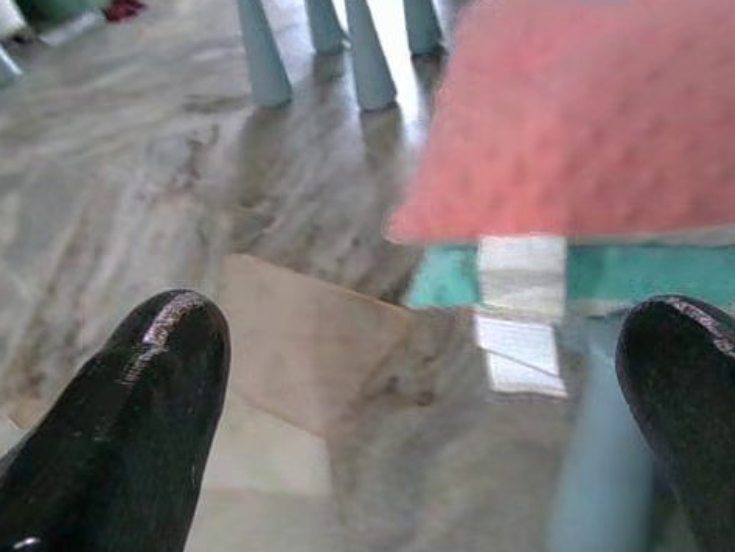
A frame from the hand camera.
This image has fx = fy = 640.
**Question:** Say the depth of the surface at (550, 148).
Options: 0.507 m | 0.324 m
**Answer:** 0.324 m

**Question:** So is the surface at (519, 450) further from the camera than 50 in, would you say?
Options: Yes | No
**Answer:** No

